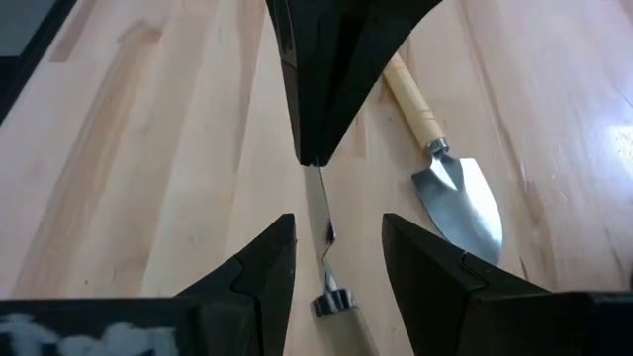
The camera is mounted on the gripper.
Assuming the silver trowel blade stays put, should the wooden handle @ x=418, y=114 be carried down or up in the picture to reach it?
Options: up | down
down
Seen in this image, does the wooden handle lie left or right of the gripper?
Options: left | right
right
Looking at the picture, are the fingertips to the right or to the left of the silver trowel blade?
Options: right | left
left
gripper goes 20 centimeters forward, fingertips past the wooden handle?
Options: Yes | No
Yes
